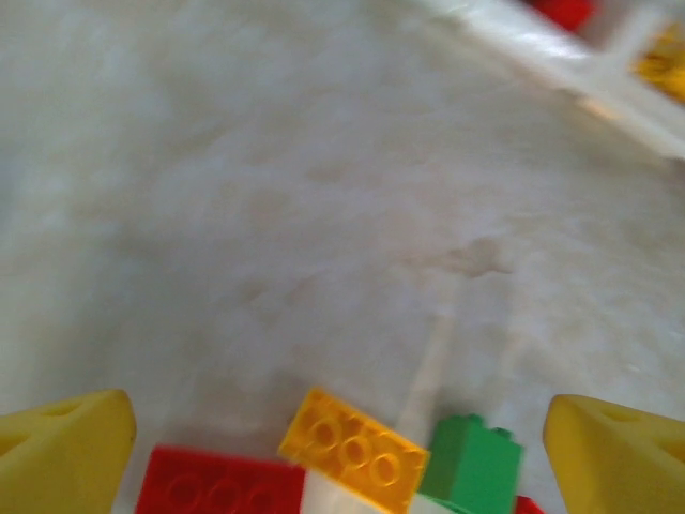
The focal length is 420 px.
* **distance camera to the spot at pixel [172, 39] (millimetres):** 270
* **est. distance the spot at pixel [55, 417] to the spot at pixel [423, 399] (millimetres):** 188
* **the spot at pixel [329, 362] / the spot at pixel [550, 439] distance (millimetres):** 140
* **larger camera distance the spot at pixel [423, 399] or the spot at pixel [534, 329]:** spot at pixel [534, 329]
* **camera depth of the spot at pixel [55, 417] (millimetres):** 77
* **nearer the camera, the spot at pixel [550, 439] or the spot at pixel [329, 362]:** spot at pixel [550, 439]
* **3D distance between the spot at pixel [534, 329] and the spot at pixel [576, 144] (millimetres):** 177
